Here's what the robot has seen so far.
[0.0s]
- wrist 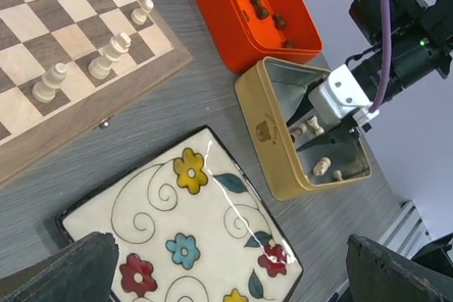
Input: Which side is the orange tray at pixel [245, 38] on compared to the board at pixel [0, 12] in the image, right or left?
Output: right
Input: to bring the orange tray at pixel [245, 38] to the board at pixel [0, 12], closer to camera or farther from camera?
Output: closer
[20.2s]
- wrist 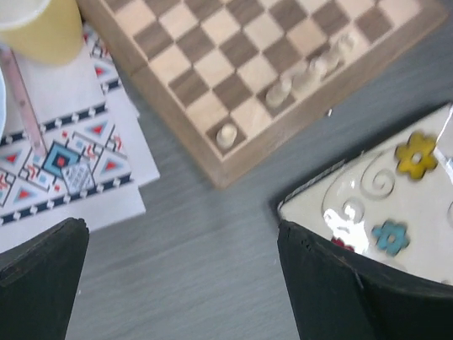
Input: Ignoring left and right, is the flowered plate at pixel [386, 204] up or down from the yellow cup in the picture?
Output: down
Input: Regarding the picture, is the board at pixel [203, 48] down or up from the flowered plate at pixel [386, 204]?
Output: up
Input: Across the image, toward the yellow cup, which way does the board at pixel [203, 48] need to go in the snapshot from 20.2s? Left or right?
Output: left
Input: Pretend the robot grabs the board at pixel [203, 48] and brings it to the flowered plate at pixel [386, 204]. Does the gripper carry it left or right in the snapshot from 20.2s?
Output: right
